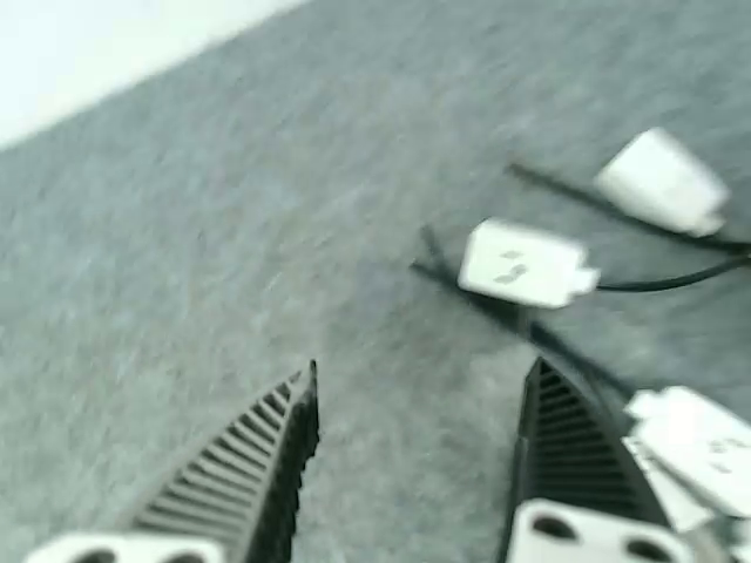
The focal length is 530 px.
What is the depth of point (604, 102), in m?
0.298
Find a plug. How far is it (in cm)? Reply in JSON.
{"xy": [653, 181], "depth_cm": 25.1}
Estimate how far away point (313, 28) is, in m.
0.353
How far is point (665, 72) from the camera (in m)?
0.301
